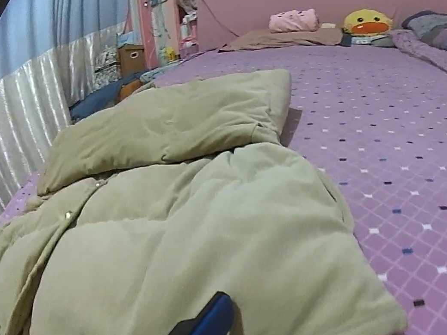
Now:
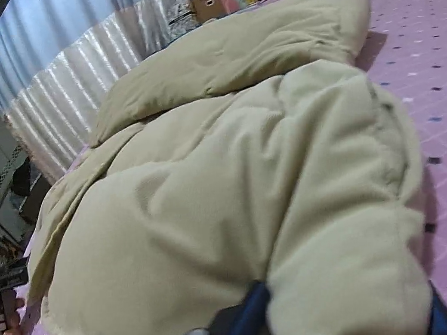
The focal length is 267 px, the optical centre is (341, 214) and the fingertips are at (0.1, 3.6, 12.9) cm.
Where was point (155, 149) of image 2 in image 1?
[129, 205]
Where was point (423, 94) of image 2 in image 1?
[333, 164]
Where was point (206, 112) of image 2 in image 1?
[169, 177]
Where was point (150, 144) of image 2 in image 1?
[121, 200]
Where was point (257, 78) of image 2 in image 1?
[207, 150]
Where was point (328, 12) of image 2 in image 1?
[262, 95]
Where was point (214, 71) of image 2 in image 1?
[168, 139]
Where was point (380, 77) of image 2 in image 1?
[298, 151]
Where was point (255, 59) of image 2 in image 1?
[208, 135]
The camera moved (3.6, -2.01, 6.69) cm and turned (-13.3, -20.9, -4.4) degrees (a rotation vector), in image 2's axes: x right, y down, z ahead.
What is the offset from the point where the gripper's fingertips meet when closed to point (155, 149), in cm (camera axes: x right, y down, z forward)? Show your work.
In image 1: (129, 205)
Lens distortion: too large to triangulate
Estimated depth ≈ 19.4 cm
Right of the camera ≈ -16.9 cm
Down from the camera ≈ -6.0 cm
Offset = (right, down, depth) - fingertips = (-16.9, -6.0, 19.4) - (0.1, 3.6, 12.9) = (-17.0, -9.6, 6.5) cm
Would closing now pinch that exact spot? no
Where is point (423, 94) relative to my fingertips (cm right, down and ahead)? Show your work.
In image 1: (333, 164)
Lens distortion: too large to triangulate
Estimated depth ≈ 22.0 cm
Right of the camera ≈ 7.6 cm
Down from the camera ≈ -11.1 cm
Offset = (right, down, depth) - fingertips = (7.6, -11.1, 22.0) - (0.1, 3.6, 12.9) = (7.5, -14.7, 9.1) cm
Would closing now pinch that exact spot? no
